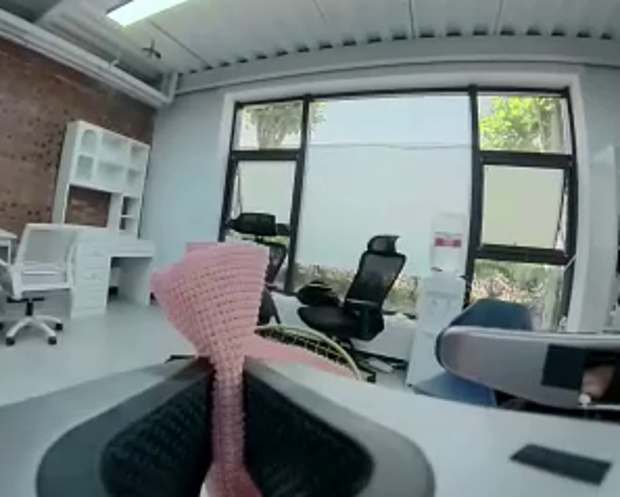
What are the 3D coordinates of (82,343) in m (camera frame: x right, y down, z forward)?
(-1.580, 0.752, 1.871)

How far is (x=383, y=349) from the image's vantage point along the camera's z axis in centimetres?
268.5

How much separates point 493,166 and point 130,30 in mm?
3596

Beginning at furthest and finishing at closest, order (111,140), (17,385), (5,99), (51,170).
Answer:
(111,140), (51,170), (5,99), (17,385)

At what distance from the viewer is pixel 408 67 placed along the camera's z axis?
2.58 meters

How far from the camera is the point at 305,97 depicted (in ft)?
10.29

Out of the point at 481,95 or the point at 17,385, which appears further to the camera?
the point at 481,95

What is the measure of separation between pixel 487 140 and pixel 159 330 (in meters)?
3.33

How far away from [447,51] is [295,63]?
4.599 feet

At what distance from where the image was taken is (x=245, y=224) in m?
2.31

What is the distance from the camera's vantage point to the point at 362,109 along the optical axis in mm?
3022

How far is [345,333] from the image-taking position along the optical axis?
2.34m

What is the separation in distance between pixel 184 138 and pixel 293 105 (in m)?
1.33

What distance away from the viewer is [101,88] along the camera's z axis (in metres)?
2.65

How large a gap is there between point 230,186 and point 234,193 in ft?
0.29

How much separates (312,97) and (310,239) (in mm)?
1494

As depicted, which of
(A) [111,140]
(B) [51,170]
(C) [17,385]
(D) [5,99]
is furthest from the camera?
(A) [111,140]

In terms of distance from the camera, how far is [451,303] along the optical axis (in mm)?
2247

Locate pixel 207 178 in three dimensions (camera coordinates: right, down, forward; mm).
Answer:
(-1098, -759, 3248)

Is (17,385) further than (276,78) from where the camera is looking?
No

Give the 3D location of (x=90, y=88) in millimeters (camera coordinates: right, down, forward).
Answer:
(-2271, -1695, 2526)

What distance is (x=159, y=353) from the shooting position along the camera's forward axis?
2110 millimetres

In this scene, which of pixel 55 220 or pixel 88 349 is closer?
pixel 88 349
